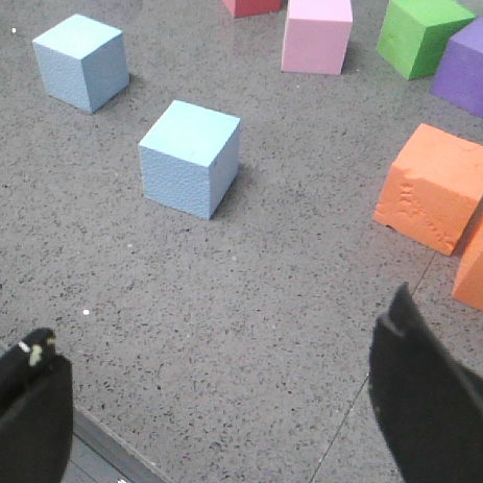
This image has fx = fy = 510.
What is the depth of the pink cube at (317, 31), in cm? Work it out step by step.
Physical size ≈ 6.2 cm
Opposite edges: (285, 29), (348, 34)
Apparent size = sqrt((348 - 285)^2 + (34 - 29)^2) = 63 px
Depth = focal length * physical size / apparent size = 510 * 6.2 / 63 = 50.2 cm
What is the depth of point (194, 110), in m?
0.41
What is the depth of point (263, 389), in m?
0.32
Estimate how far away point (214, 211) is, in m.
0.42
